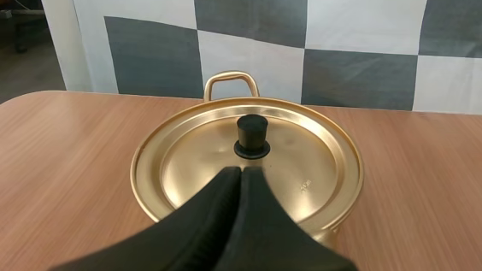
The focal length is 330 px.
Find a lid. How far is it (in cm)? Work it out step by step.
Pixel: (308, 158)
Edges: (143, 141), (360, 159)
Apparent size = √((360 − 143)² + (159 − 141)²) = 218 px
Real size ≈ 16.9 cm
Distance = focal length × real size ÷ apparent size = 330 × 16.9 ÷ 218 = 25.6 cm
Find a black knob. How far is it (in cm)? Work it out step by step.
Pixel: (251, 147)
Edges: (252, 114), (252, 158)
Apparent size = 158 − 114 = 44 px
Real size ≈ 3.2 cm
Distance = focal length × real size ÷ apparent size = 330 × 3.2 ÷ 44 = 24.0 cm
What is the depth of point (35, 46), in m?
2.397
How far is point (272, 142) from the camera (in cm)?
26.8
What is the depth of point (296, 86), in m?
0.468
